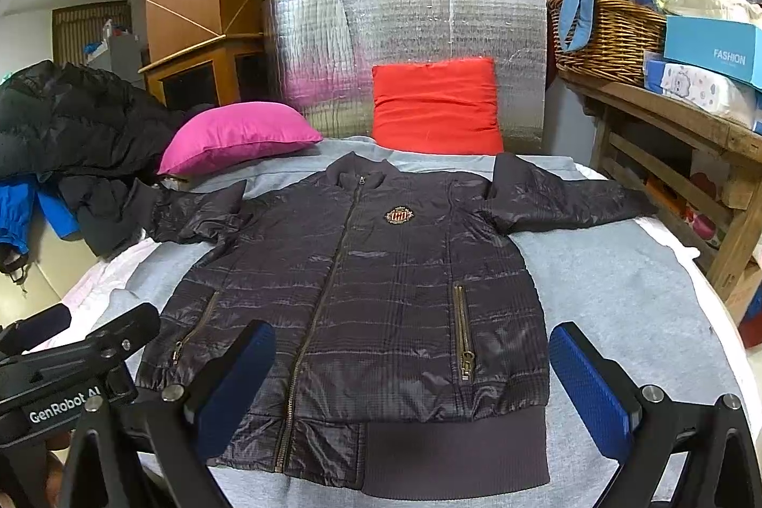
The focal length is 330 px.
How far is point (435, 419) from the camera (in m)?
0.257
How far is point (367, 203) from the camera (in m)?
0.626
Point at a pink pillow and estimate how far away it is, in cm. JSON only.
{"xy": [217, 138], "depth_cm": 64.5}
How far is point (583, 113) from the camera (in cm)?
107.8
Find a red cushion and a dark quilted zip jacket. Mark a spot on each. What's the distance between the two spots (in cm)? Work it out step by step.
Red cushion: pixel (429, 107), depth ≈ 98.5 cm
Dark quilted zip jacket: pixel (393, 286), depth ≈ 41.6 cm
Gap across the image ≈ 44.7 cm
Depth gap = 98.5 - 41.6 = 56.9 cm
Total distance = sqrt(gap across the image^2 + depth gap^2) = sqrt(44.7^2 + 56.9^2) = 72.4 cm
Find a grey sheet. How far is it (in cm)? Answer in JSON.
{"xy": [607, 278], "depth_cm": 41.2}
